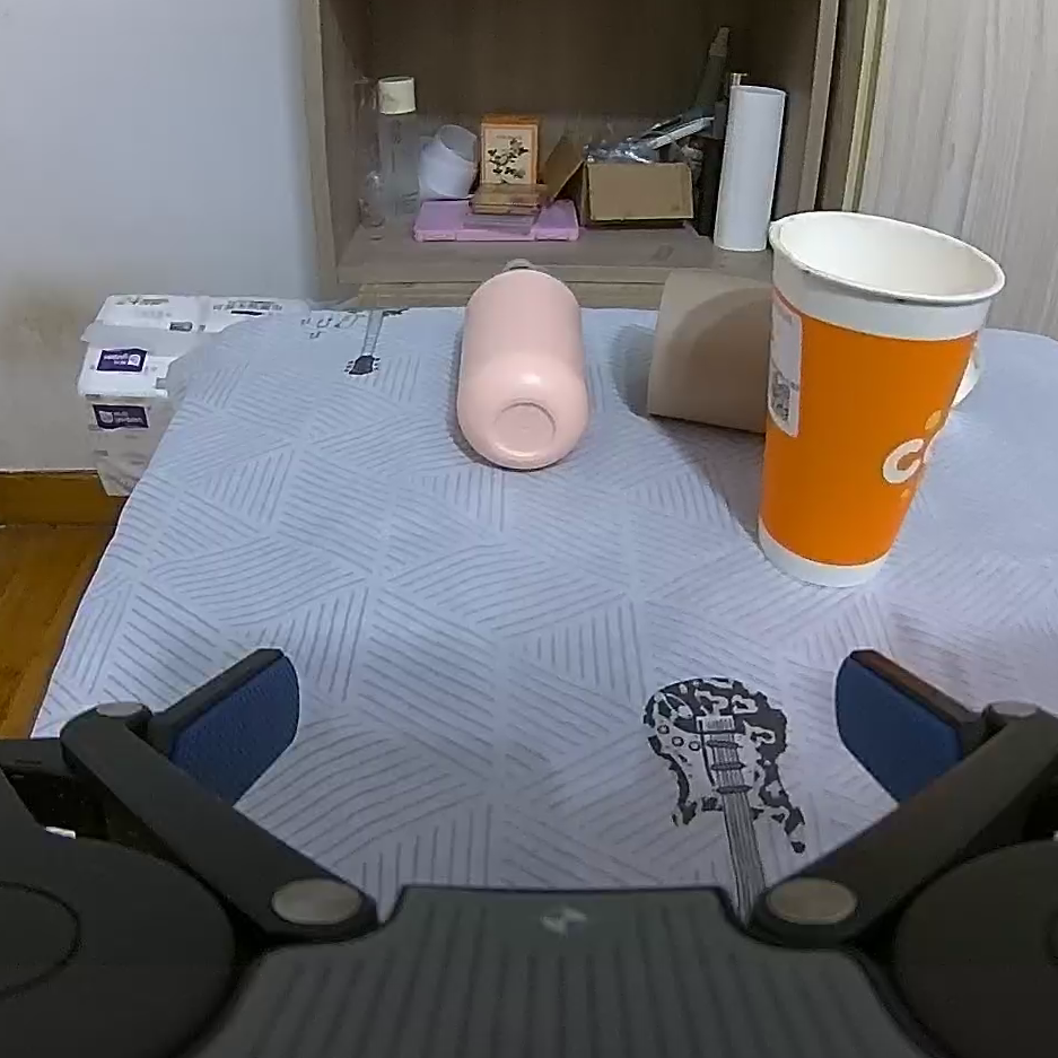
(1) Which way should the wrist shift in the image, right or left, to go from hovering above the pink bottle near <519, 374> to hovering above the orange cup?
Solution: Right.
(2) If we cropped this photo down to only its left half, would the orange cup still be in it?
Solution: No.
